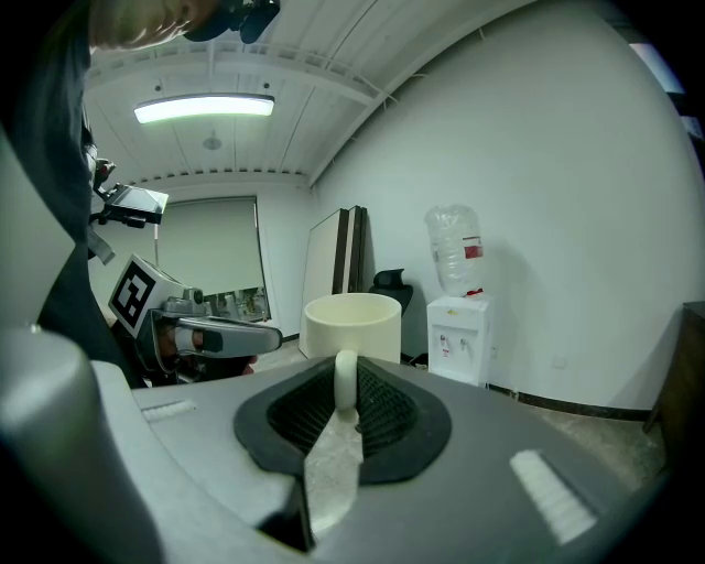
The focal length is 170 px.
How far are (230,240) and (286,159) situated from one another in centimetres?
142.3

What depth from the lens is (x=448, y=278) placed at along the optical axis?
2.473ft

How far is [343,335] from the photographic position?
0.358 feet

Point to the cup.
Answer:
(350,325)

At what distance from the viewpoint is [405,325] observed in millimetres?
1501

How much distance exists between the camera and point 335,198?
7.077ft

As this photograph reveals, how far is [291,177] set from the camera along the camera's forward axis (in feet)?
7.772

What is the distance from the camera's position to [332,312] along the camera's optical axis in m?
0.139

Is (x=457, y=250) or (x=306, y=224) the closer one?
(x=457, y=250)

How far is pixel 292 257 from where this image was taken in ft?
8.108

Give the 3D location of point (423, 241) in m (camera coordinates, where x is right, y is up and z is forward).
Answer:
(0.569, 0.296, 1.244)

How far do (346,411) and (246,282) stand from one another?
264.0cm

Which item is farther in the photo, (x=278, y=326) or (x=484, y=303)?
(x=278, y=326)

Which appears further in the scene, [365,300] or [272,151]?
[272,151]

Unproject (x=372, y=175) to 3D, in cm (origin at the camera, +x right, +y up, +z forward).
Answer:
(21.8, 107.1, 155.6)

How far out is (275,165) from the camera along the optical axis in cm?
205.6

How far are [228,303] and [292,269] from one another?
108.2 centimetres

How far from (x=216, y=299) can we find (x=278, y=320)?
956mm
